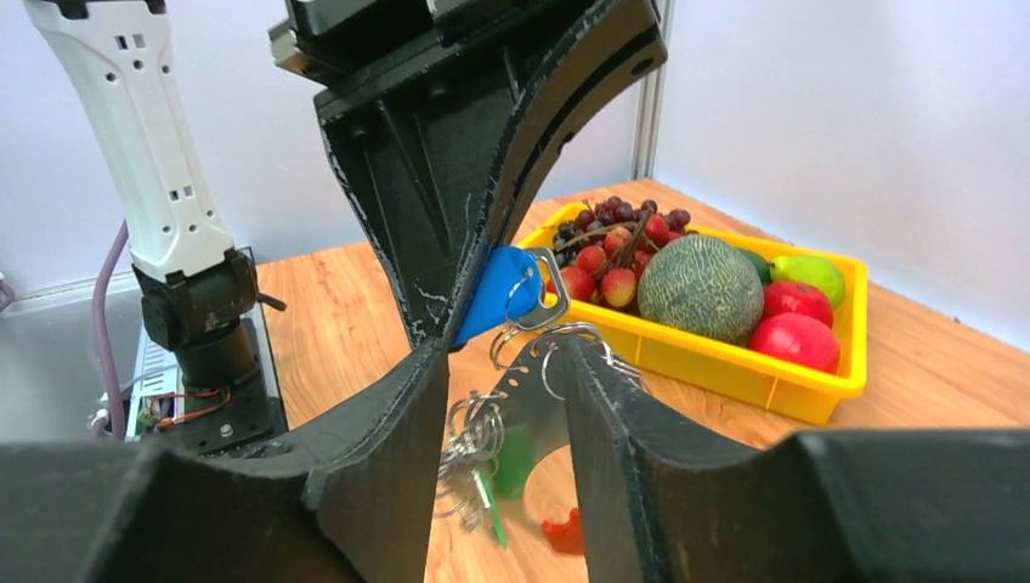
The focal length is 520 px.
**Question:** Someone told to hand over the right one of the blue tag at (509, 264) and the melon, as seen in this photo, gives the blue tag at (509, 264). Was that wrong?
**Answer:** yes

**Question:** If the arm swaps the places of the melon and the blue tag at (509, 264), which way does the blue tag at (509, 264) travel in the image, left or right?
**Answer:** right

